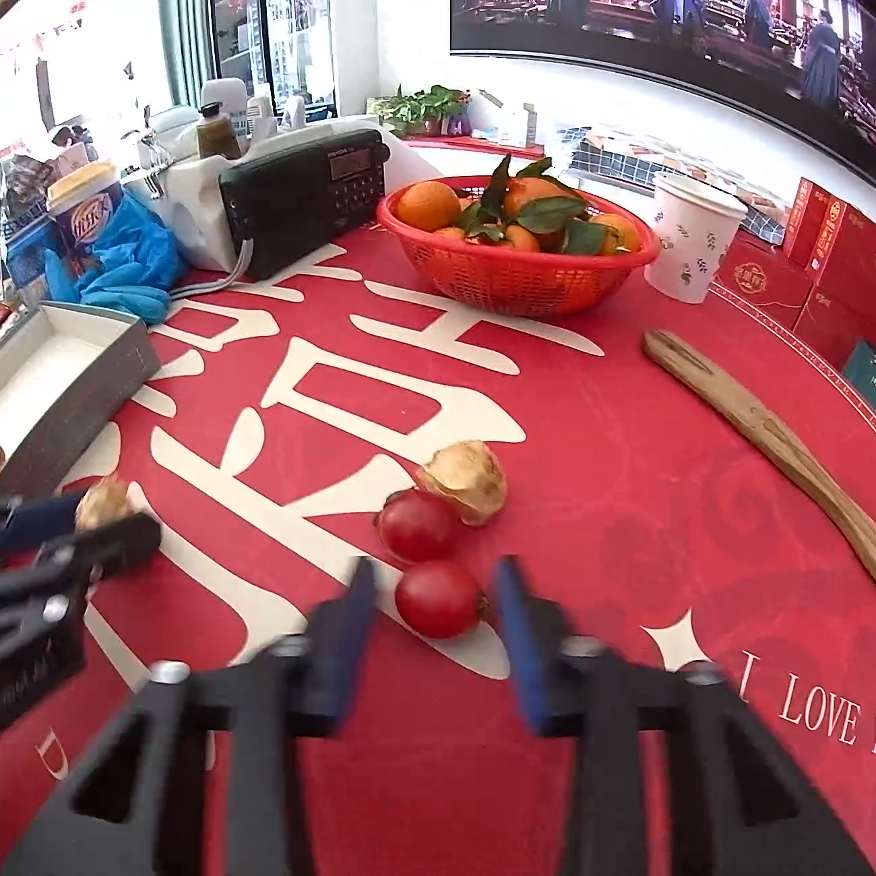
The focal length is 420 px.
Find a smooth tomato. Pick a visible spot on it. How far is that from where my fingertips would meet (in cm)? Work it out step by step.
Where the fingertips would meet: pixel (439, 575), depth ≈ 12.9 cm
Smooth tomato: pixel (437, 598), depth ≈ 10.7 cm
Forward = object depth − fingertip depth = 10.7 − 12.9 = -2.2 cm
Right of the fingertips ≈ -0.1 cm
Down from the fingertips ≈ 0.0 cm
Distance = √(forward² + right² + down²) = √((-2.2)² + (-0.1)² + 0.0²) = 2.2 cm
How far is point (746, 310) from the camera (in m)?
0.254
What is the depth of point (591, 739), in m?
0.052
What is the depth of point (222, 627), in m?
0.116
